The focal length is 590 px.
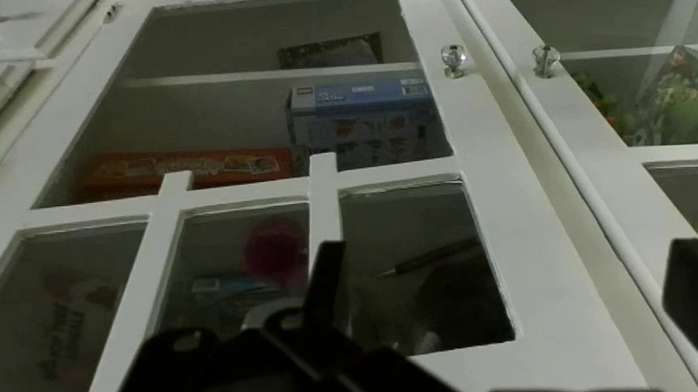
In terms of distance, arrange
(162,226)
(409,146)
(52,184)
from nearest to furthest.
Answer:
(162,226), (52,184), (409,146)

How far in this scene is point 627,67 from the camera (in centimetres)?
83.4

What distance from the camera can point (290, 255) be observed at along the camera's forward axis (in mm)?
565

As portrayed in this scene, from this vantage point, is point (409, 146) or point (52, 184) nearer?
point (52, 184)

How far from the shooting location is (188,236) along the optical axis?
0.54 metres

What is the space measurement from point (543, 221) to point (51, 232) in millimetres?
413

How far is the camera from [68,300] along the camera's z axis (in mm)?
607

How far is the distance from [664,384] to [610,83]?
0.59 meters

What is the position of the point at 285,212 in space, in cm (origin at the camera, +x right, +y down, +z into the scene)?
(-5.6, 1.5, 53.4)

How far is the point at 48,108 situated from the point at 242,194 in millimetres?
312

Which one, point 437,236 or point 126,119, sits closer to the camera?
point 437,236

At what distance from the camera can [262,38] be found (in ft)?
3.44

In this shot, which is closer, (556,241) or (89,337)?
(556,241)

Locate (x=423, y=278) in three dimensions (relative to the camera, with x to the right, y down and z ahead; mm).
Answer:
(79, 87, 624)

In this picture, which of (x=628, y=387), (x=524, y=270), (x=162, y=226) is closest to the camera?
(x=628, y=387)

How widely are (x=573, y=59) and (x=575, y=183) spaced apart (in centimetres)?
35.5

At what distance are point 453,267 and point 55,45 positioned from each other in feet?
2.02

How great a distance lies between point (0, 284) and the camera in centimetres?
49.0

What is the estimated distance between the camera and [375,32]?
41.83 inches

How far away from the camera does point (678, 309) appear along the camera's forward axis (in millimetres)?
148

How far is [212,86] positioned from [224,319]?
1.075 ft

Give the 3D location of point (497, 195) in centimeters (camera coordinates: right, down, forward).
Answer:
(12.4, -0.1, 48.5)

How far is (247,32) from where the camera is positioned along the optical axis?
1.04 meters
